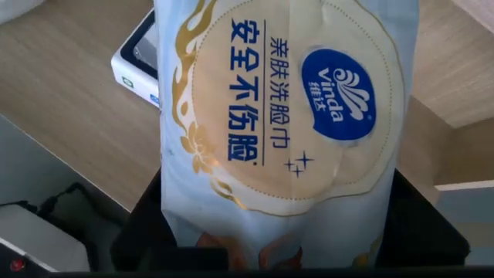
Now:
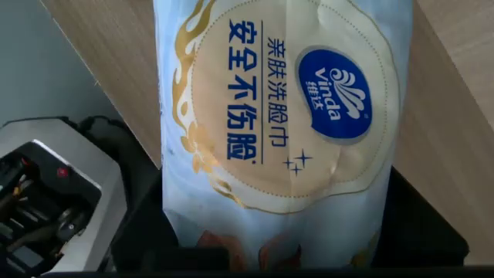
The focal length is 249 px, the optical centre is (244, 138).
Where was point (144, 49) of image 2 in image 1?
[36, 58]
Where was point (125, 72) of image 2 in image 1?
[20, 82]
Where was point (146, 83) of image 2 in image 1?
[44, 86]
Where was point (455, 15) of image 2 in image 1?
out of view
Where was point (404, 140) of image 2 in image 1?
hidden
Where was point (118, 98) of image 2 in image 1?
[17, 106]
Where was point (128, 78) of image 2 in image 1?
[24, 86]
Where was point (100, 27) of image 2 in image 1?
out of view
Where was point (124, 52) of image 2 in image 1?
[16, 64]
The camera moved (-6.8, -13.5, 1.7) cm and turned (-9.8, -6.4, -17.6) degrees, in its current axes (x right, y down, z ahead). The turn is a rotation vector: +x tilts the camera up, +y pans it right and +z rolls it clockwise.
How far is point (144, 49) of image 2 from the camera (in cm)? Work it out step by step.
In image 1: (36, 58)
Lens distortion: small
With the camera's turn undone = (36, 58) rotated by (9.8, 6.4, 17.6) degrees = (102, -41)
Parallax in y = -41 - 49 = -90 px
Pixels from centre = -41 - 138 = -179 px
Depth = (focal length * move down - pixels from centre * move ahead) / parallax = (249 * (-13.5) - (-179) * 1.7) / (-90) = (-3361.5 - (-304.3)) / (-90) = -3057.2 / (-90) = 34.0 cm
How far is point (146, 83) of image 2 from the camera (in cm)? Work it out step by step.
In image 1: (44, 86)
Lens distortion: small
With the camera's turn undone = (44, 86) rotated by (9.8, 6.4, 17.6) degrees = (104, -9)
Parallax in y = -9 - 83 = -92 px
Pixels from centre = -9 - 138 = -147 px
Depth = (focal length * move down - pixels from centre * move ahead) / parallax = (249 * (-13.5) - (-147) * 1.7) / (-92) = (-3361.5 - (-249.9)) / (-92) = -3111.6 / (-92) = 33.8 cm
